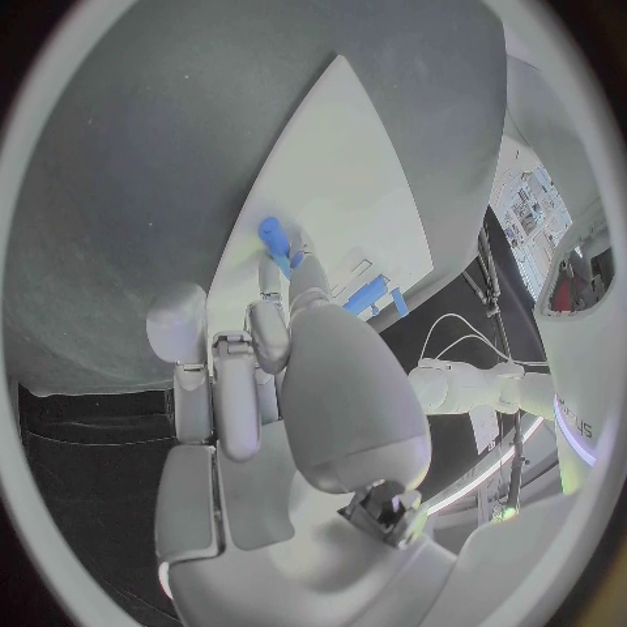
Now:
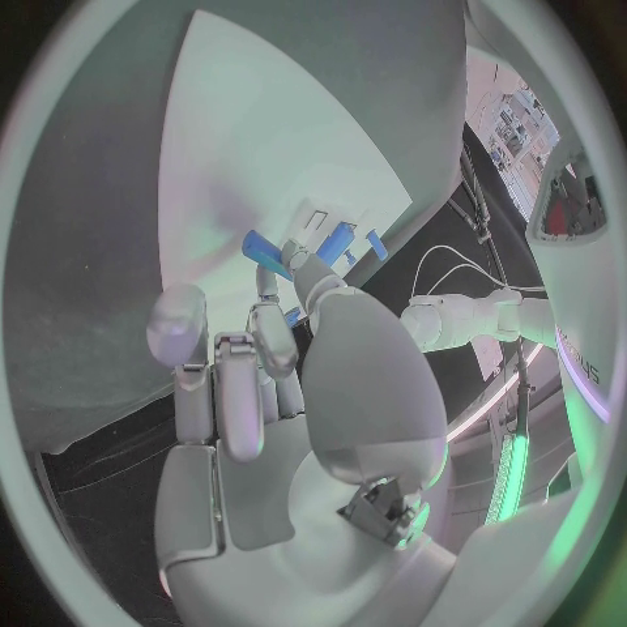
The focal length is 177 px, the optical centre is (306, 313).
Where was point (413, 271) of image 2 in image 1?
[425, 333]
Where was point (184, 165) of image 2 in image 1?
[286, 180]
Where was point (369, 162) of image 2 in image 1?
[410, 228]
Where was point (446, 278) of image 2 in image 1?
[454, 346]
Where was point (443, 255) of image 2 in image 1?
[454, 324]
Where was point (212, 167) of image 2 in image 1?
[305, 193]
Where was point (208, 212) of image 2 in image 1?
[286, 228]
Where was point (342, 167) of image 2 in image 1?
[391, 228]
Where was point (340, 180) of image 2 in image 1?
[386, 238]
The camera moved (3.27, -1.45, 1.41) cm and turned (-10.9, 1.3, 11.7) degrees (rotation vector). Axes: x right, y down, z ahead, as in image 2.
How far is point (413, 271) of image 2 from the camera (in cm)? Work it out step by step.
Match in image 1: (425, 333)
Lens distortion: too large to triangulate
Depth ≈ 67.4 cm
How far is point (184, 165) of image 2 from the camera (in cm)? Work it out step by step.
Match in image 1: (286, 180)
Lens distortion: too large to triangulate
Depth ≈ 6.2 cm
